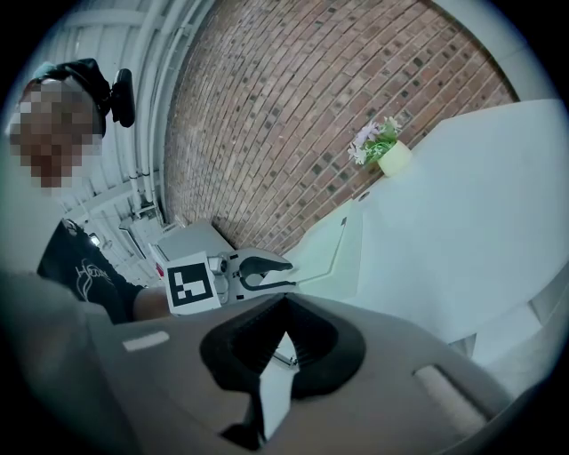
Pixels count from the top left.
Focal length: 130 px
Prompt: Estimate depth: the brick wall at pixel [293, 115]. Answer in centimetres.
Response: 54

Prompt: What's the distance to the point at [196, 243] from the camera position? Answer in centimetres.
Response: 102

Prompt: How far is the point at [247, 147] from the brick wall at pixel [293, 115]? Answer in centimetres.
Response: 33

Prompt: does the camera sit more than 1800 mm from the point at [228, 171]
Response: Nope

